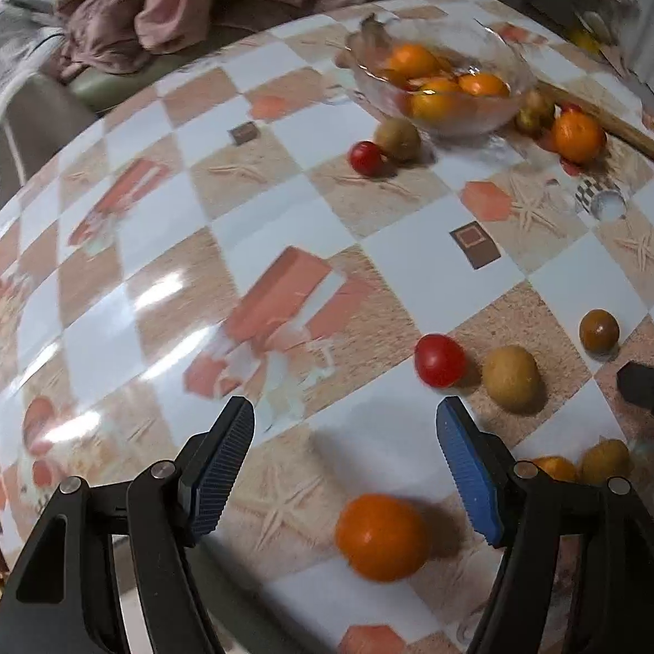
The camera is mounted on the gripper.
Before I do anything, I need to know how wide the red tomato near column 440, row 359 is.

2 cm

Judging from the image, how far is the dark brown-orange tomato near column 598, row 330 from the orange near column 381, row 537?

13 cm

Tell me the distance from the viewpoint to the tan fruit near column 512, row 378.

12 cm

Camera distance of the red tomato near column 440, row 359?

13 cm

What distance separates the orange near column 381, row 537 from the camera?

10 cm

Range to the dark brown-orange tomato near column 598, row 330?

13 cm

